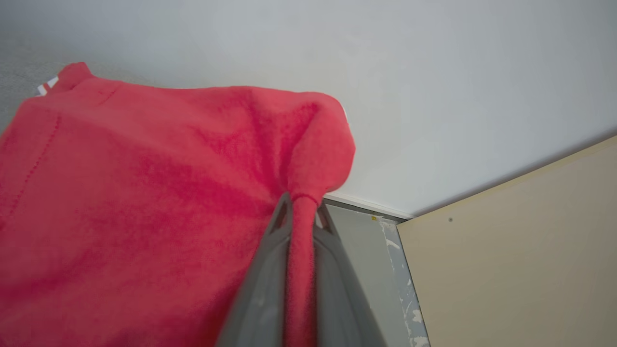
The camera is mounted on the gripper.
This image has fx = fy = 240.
Operator: Range to point (439, 70)? Give it in inches. Just the number.
Robot: 14.6
Operator: How far is point (417, 191) from point (435, 82)? Give it in inches. Just the number.
Robot: 13.6
Operator: Depth estimate for point (508, 20), please. Give it in inches. Just the number.
Robot: 12.3
Operator: Verify: point (435, 82) has smaller depth from the camera than point (417, 191). Return a boolean.
Robot: True
Operator: How far is point (147, 33) from where the picture was taken? Give it in inches. Just the number.
Robot: 11.4
Operator: what is distance of point (520, 37) to the camera
Give it in inches. Just the number.
Robot: 13.1
Operator: Compute the norm of the vector from point (508, 20) to point (138, 46). Give it in inches. Just the number.
Robot: 20.0
Operator: distance camera point (138, 46)
Give it in inches. Just the number.
Robot: 11.8
